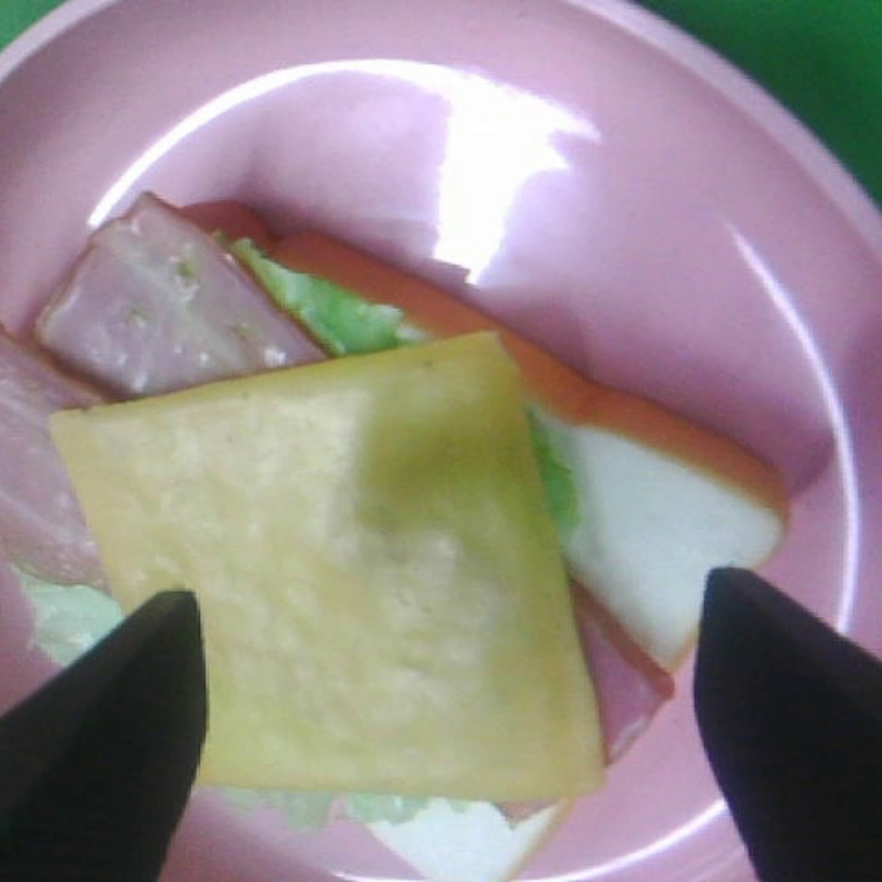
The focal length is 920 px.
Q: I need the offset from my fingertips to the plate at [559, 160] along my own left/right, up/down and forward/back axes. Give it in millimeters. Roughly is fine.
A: In the end effector's own frame, reaching the plate at [559, 160] takes a move of 22 mm to the right, 56 mm up and 59 mm forward.
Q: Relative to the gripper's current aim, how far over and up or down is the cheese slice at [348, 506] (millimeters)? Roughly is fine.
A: In the wrist camera view, aligning the jaws with the cheese slice at [348, 506] takes a move of 14 mm to the left and 2 mm up.
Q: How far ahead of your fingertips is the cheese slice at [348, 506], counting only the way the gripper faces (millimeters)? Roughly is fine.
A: For the fingertips to be even with the cheese slice at [348, 506], the arm must advance 38 mm.
